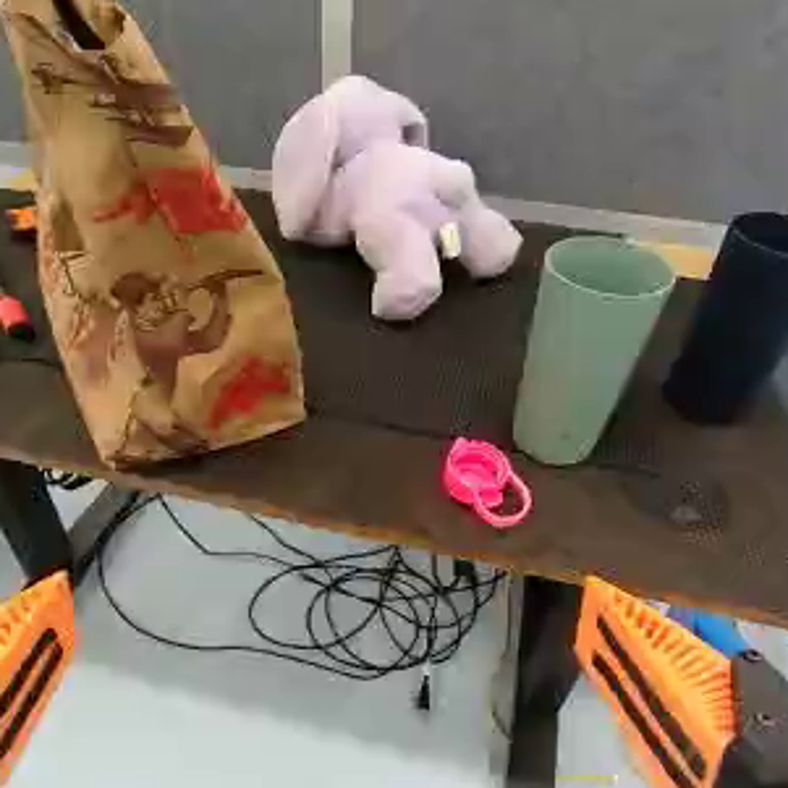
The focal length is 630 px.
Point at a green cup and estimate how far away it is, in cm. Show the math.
Pixel: (585, 380)
Opposite edges: (523, 450), (623, 242)
Size in the image = √((623 − 523)² + (450 − 242)²) = 231 px
Physical size ≈ 18.2 cm
Distance = focal length × physical size ÷ size in the image = 630 × 18.2 ÷ 231 = 49.6 cm
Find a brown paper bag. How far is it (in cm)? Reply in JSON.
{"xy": [161, 281], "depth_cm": 42.1}
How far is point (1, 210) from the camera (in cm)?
90.4
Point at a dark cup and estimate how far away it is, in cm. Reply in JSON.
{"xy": [778, 268], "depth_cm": 48.0}
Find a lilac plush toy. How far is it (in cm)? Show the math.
Pixel: (359, 176)
Opposite edges: (299, 112), (442, 277)
Size in the image = √((442 − 299)² + (277 − 112)²) = 218 px
Physical size ≈ 25.7 cm
Distance = focal length × physical size ÷ size in the image = 630 × 25.7 ÷ 218 = 74.3 cm
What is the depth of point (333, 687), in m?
1.084
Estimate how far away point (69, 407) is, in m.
0.589
